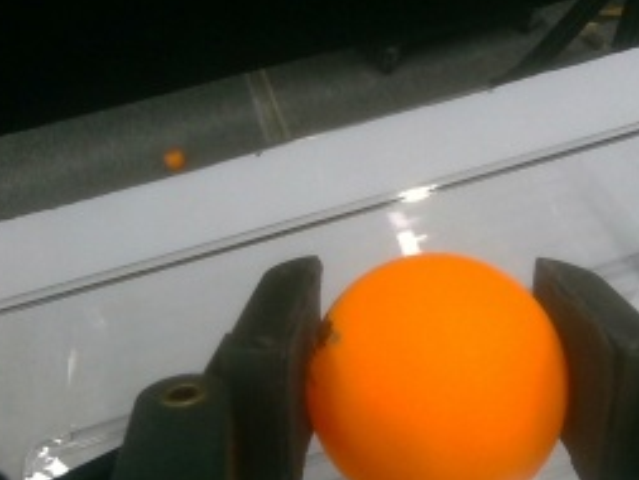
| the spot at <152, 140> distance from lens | 129.4 cm |
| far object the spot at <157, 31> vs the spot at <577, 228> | the spot at <157, 31> |
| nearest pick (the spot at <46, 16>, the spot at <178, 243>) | the spot at <178, 243> |
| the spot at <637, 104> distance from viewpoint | 26.7 cm |
